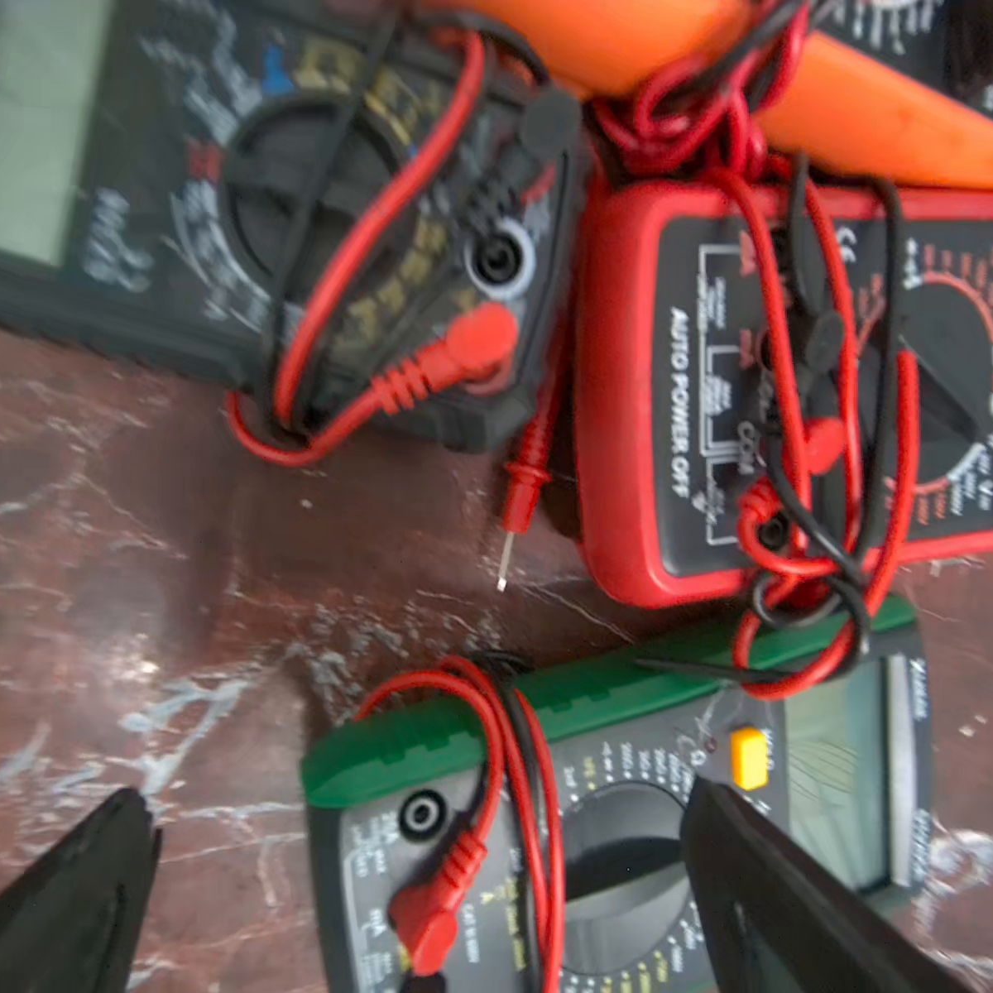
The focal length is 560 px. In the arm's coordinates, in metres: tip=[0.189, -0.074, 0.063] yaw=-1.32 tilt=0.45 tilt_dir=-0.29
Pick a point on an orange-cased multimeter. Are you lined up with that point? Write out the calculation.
Orange-cased multimeter: pixel (926, 98)
Where the gripper would land: (391, 730)
Error right in the image ≈ 0.122 m
Error up in the image ≈ 0.130 m
Image right, in the arm's axes = (cos(yaw), sin(yaw)) = (cos(-1.32), sin(-1.32)) = (0.248, -0.969)
Image up, in the arm's axes = (-sin(yaw), cos(yaw)) = (0.969, 0.248)
Move = error right * image right + error up * image up = 0.122 * (0.248, -0.969) + 0.130 * (0.969, 0.248) = (0.156, -0.086) m
Target = tip + move = (0.189, -0.074) + (0.156, -0.086) = (0.345, -0.160) m
Distance to move = sqrt(0.156^2 + (-0.086)^2) = 0.178 m
Lined up (within 0.02 m)? 0.178 >= 0.02, so no
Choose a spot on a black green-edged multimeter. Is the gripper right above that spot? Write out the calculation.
Black green-edged multimeter: pixel (827, 760)
Where the gripper would land: (391, 730)
Error right in the image ≈ 0.118 m
Error up in the image ≈ -0.022 m
Image right, in the arm's axes = (cos(yaw), sin(yaw)) = (cos(-1.32), sin(-1.32)) = (0.248, -0.969)
Image up, in the arm's axes = (-sin(yaw), cos(yaw)) = (0.969, 0.248)
Move = error right * image right + error up * image up = 0.118 * (0.248, -0.969) + (-0.022) * (0.969, 0.248) = (0.008, -0.120) m
Target = tip + move = (0.189, -0.074) + (0.008, -0.120) = (0.197, -0.194) m
Distance to move = sqrt(0.008^2 + (-0.120)^2) = 0.120 m
Lined up (within 0.02 m)? 0.120 >= 0.02, so no
